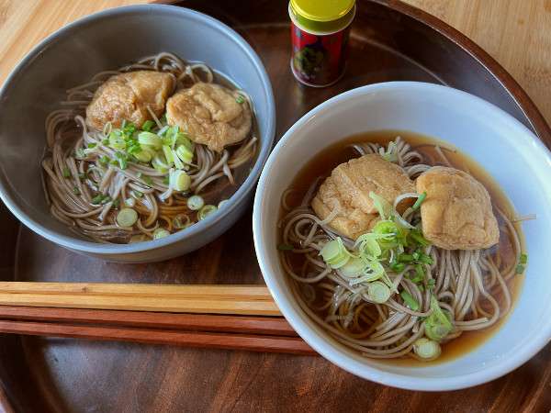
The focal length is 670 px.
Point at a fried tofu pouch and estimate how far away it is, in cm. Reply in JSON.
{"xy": [358, 191], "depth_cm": 40.5}
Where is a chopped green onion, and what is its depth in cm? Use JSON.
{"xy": [437, 322], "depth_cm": 38.8}
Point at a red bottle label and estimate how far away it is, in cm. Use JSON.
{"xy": [318, 56], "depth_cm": 46.3}
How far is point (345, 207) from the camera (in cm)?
40.9
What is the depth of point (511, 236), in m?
0.41
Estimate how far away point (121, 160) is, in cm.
47.4
